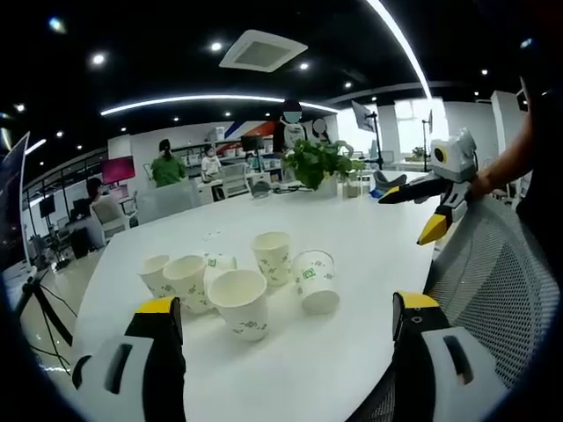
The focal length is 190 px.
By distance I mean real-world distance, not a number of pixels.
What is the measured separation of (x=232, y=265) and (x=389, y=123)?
624.7 centimetres

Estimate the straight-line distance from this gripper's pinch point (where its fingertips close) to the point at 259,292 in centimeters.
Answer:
11.1

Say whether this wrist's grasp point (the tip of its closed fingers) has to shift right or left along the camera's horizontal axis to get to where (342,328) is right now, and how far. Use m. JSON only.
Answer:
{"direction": "right", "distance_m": 0.079}

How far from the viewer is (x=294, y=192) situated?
46.17 inches

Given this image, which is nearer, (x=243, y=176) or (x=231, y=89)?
(x=243, y=176)

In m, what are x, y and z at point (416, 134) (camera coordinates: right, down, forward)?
(3.848, -2.254, 4.132)

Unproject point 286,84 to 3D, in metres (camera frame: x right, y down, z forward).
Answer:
(0.018, -3.134, 3.876)

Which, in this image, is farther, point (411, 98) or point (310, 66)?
point (411, 98)

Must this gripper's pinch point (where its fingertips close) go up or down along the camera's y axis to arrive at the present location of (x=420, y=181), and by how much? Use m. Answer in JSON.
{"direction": "up", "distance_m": 0.103}

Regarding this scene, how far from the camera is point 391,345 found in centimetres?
15.6

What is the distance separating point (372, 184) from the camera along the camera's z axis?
992mm

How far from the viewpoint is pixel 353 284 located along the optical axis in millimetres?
291

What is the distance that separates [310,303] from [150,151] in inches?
211.17

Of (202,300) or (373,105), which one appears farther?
(373,105)

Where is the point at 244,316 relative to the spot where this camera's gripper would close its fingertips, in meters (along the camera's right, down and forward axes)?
(-0.042, 0.067, 0.054)

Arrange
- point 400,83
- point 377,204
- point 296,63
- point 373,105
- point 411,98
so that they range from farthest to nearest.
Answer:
1. point 373,105
2. point 411,98
3. point 400,83
4. point 296,63
5. point 377,204

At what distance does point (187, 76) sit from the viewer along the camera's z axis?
2.414 metres

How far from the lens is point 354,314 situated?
22.6 centimetres

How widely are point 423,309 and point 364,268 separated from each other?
0.914ft

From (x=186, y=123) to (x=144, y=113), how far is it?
145.4 cm

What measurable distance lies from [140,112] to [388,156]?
6.323 metres

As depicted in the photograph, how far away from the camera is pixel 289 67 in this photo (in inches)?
119.17

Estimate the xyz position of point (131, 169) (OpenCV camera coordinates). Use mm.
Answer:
(-2387, -643, 2096)

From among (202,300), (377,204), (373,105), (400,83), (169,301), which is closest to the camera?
(169,301)

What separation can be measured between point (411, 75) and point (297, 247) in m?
5.274

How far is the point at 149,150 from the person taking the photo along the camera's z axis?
376.9 centimetres

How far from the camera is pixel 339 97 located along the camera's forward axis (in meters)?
4.899
